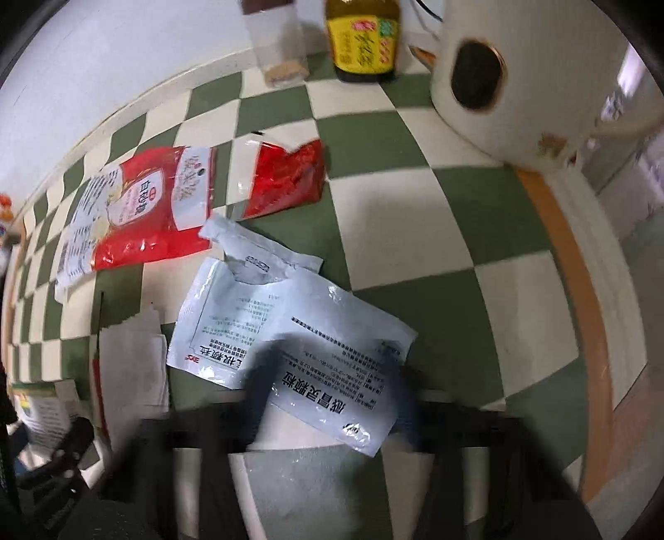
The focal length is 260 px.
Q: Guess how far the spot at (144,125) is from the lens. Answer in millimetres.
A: Its depth is about 224 millimetres.
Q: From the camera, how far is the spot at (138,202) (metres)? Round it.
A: It's 0.17 metres away.
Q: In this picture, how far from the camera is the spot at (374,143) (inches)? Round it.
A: It's roughly 7 inches from the lens.
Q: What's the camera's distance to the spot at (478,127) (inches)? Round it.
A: Its depth is about 6 inches.
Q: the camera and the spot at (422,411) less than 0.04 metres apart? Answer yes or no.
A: No.
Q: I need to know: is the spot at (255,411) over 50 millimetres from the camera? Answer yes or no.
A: Yes.
